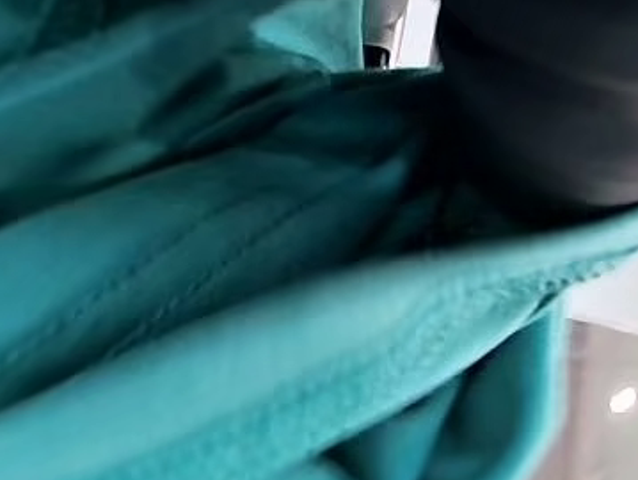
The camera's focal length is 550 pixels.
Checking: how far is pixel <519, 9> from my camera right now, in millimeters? ~61 millimeters
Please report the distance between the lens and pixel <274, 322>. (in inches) ~2.4 inches
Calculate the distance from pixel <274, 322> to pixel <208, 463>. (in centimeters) ~1.8 centimeters
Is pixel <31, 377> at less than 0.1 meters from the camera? yes
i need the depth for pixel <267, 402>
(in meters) ~0.064 meters
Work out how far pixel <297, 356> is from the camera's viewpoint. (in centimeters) ~6.2 centimeters
